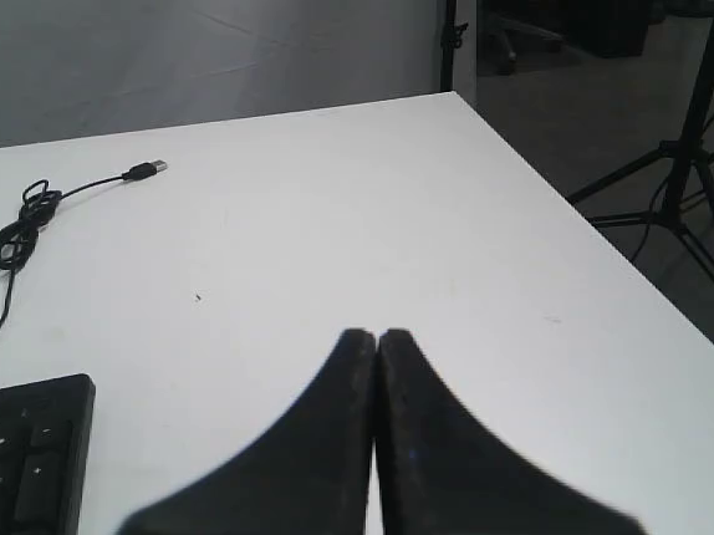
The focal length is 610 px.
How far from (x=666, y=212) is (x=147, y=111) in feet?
3.479

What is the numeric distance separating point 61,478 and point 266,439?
0.252 m

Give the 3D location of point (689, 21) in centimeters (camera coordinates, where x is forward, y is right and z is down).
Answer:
(303.6, 168.3, -124.3)

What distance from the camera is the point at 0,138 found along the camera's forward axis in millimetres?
876

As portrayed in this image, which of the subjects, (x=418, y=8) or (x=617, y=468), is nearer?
(x=617, y=468)

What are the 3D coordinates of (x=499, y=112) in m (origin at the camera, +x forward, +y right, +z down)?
(2.219, 0.523, -0.569)

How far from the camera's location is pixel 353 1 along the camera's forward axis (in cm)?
92.1

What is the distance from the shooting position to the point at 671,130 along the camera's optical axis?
2.063 m

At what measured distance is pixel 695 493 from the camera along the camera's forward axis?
278 millimetres

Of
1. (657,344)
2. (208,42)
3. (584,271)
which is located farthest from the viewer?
(208,42)

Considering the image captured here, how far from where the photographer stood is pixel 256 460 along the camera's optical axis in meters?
0.071

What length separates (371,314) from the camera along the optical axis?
0.384 metres

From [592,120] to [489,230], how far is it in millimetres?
1911

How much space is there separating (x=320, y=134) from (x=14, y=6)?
503 mm

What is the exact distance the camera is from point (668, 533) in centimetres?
26.4

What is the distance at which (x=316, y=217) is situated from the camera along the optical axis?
478 mm

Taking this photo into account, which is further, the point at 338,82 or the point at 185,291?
the point at 338,82

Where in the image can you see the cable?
(21,227)
